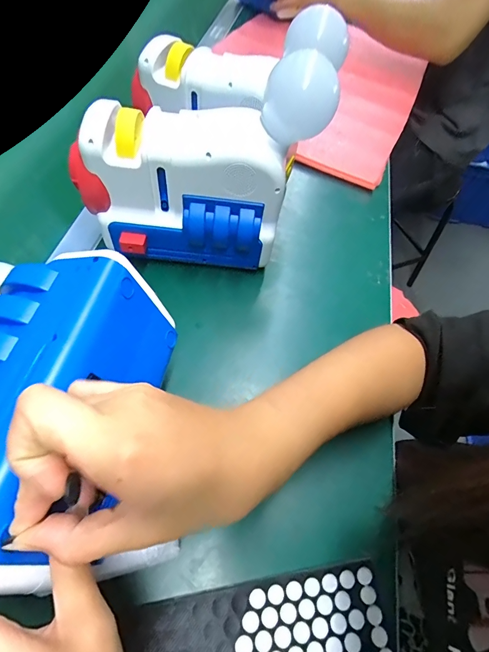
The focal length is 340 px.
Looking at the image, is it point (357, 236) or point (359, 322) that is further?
point (357, 236)

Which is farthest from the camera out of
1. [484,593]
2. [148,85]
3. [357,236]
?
[357,236]

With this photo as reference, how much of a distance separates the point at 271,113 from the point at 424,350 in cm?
22.6

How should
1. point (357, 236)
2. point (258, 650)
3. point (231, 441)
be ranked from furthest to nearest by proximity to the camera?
point (357, 236), point (258, 650), point (231, 441)

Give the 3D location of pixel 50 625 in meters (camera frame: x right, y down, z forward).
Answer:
(-0.082, 0.126, 0.144)

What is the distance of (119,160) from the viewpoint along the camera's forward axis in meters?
0.297

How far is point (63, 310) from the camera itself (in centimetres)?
19.8

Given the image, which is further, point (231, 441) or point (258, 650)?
point (258, 650)

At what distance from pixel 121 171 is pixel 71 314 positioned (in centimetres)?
16.9

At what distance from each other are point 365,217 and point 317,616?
43.7cm

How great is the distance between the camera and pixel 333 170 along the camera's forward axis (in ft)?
1.648

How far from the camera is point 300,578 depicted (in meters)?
0.251

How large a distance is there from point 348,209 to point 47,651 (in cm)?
49.6

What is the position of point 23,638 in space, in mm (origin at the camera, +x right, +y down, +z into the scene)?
(-84, 120, 131)

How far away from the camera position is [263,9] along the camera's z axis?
757 mm

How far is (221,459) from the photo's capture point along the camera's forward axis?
0.147 m

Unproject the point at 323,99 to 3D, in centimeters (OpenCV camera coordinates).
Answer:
(6.3, -18.0, 27.2)

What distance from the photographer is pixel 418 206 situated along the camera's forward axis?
1031 mm

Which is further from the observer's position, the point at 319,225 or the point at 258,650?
the point at 319,225

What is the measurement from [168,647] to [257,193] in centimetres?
35.2

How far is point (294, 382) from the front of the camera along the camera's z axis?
0.720 ft

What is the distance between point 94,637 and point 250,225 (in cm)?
30.8

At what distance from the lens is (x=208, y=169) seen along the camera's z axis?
29.6 cm
